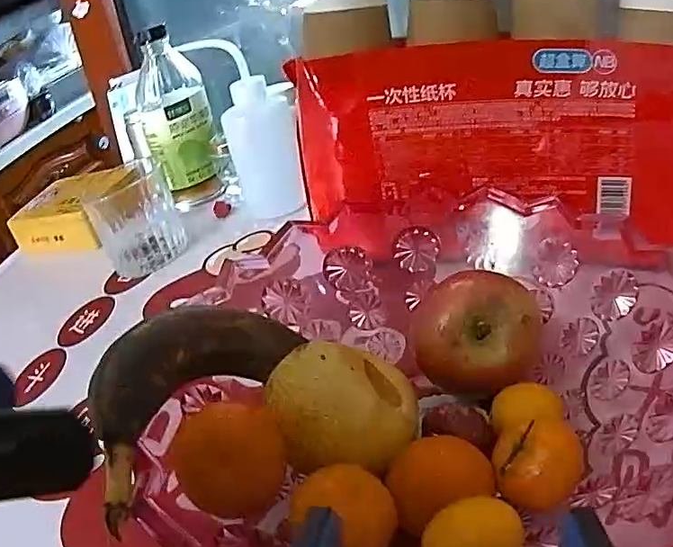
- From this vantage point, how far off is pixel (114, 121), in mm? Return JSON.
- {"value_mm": 643}
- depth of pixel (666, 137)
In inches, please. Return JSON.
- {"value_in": 11.5}
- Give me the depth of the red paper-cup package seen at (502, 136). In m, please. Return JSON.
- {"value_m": 0.322}
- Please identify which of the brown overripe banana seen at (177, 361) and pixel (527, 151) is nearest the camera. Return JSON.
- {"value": "brown overripe banana seen at (177, 361)"}
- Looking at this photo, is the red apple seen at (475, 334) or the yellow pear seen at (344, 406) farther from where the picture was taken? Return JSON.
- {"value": "red apple"}
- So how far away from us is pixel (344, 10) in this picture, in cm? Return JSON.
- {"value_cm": 32.1}
